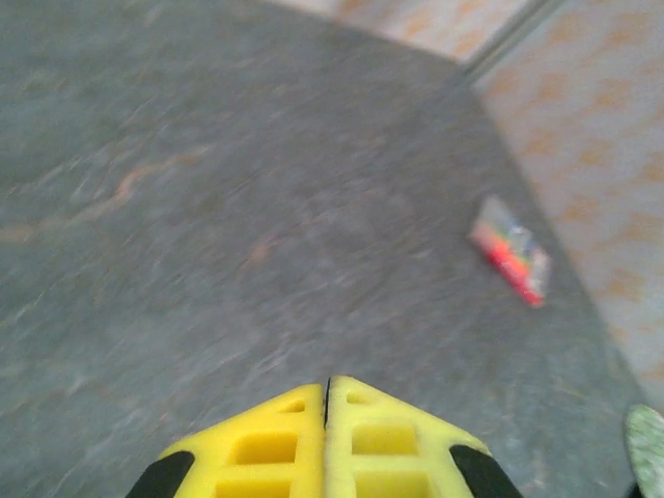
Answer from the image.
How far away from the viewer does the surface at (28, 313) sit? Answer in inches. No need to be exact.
It's about 9 in away.
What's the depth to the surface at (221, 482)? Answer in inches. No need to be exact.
Around 2 in.
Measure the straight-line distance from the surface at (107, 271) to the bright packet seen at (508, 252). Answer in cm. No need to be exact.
Around 46 cm, point to point.
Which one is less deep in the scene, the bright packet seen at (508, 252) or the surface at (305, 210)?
The surface at (305, 210), it seems.
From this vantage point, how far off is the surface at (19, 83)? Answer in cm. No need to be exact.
Looks like 29 cm.
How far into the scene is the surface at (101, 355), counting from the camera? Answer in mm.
Somewhere near 248 mm.
